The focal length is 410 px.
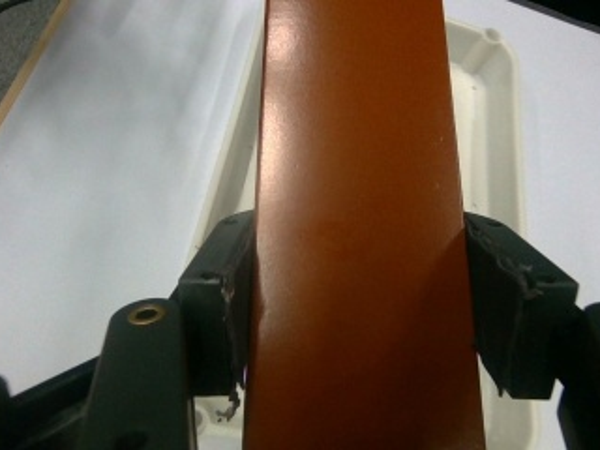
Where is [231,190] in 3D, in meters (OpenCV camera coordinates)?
(-0.044, -0.022, 0.266)

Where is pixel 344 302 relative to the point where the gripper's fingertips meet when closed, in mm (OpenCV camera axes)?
(-4, 8, -25)

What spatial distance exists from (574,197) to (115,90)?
369mm

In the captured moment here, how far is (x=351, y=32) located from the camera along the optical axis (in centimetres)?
10.9

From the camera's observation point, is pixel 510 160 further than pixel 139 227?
Yes

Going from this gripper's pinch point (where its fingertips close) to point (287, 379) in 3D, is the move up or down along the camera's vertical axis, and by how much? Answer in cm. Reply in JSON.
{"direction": "down", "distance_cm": 2.3}

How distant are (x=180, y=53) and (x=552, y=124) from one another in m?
0.32

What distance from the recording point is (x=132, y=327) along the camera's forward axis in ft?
0.21

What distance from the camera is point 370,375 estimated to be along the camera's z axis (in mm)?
82

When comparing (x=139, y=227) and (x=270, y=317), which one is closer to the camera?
(x=270, y=317)

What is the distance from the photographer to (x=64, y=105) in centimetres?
27.3

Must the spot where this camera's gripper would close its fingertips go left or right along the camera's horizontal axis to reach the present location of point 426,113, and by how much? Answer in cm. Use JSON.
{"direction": "right", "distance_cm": 1.9}

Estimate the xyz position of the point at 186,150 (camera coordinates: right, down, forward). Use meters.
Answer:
(-0.077, -0.050, 0.279)

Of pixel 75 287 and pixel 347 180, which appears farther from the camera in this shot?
pixel 75 287

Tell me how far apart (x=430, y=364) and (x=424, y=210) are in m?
0.03

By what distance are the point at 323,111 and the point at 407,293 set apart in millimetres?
48

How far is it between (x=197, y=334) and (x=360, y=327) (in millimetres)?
34

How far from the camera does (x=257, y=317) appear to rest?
87 millimetres

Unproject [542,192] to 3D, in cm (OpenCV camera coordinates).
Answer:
(20.2, -2.7, 32.9)

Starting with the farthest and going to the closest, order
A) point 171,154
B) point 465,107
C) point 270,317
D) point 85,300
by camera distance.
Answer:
point 465,107 > point 171,154 > point 85,300 > point 270,317

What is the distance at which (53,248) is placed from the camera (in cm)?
24.2

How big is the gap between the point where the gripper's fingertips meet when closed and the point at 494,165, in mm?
246

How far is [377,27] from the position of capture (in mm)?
110

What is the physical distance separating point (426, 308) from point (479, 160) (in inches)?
10.67

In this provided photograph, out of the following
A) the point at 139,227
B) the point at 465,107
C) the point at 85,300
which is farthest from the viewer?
the point at 465,107

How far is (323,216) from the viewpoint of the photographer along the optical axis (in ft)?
0.30

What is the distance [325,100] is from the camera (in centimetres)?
10.1
